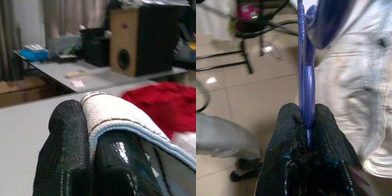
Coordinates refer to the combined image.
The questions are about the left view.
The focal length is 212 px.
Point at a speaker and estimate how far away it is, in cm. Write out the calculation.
Location: (148, 39)
Opposite edges: (144, 6), (144, 74)
Size in pixels = 74 - 6 = 68 px
True size ≈ 29.0 cm
Distance = focal length · true size / size in pixels = 212 · 29.0 / 68 = 90.4 cm
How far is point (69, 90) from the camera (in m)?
0.904
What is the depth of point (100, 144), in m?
0.063
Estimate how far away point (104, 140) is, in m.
0.063
